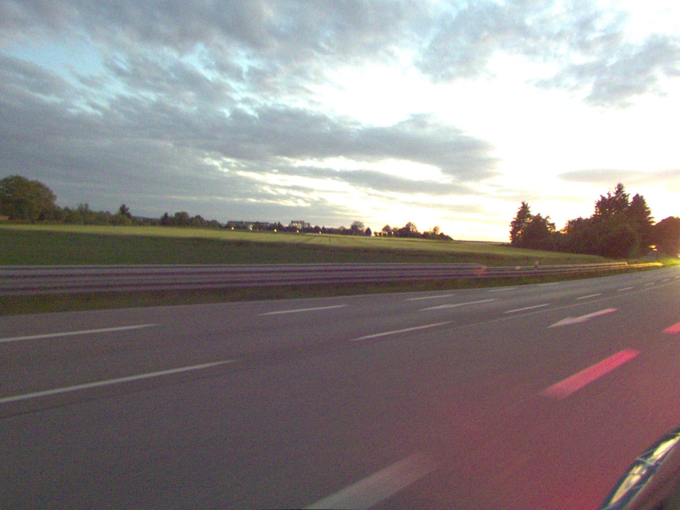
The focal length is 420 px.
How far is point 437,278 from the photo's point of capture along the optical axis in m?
20.3

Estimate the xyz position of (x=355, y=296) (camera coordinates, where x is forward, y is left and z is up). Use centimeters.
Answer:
(1569, -53, -146)

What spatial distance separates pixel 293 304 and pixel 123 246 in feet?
85.2

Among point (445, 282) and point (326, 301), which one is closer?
point (326, 301)

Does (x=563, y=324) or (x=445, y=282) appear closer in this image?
(x=563, y=324)

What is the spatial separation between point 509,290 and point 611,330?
10261mm

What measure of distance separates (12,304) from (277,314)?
7090 millimetres

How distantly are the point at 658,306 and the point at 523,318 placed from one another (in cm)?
579

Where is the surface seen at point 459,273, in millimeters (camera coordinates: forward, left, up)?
(21338, -5853, -880)

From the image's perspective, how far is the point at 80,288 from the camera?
451 inches

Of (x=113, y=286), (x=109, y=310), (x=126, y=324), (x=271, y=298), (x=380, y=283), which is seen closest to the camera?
(x=126, y=324)

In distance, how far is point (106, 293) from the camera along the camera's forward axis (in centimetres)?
1193

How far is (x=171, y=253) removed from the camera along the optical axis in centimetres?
2812

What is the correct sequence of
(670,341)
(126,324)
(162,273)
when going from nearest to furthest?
(670,341) < (126,324) < (162,273)

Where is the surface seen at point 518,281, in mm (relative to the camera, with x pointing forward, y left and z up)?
(24415, -9965, -1406)

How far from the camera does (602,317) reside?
10.8 m

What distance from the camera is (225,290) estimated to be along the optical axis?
52.7 feet

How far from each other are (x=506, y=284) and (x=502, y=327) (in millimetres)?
15260

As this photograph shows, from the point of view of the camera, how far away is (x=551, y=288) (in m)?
20.1

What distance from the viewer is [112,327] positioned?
8304 mm

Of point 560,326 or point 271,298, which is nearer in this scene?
point 560,326

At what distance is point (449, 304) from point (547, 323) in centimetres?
361

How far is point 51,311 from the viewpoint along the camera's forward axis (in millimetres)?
10756
